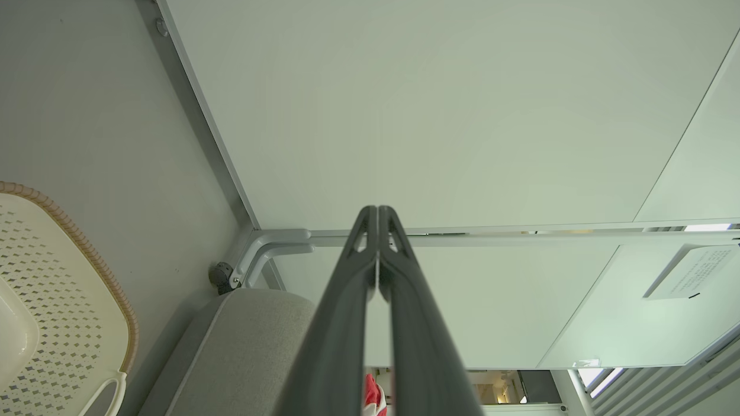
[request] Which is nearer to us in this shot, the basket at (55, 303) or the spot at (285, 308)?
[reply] basket at (55, 303)
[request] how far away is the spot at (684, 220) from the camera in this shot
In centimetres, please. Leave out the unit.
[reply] 81.4
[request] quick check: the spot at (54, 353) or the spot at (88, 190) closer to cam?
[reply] spot at (54, 353)
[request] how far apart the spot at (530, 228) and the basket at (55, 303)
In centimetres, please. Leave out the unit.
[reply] 104.4
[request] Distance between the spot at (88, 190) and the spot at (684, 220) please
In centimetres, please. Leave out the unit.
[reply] 145.0
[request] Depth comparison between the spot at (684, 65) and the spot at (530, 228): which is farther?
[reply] spot at (530, 228)
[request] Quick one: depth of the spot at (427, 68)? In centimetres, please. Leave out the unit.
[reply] 58.9
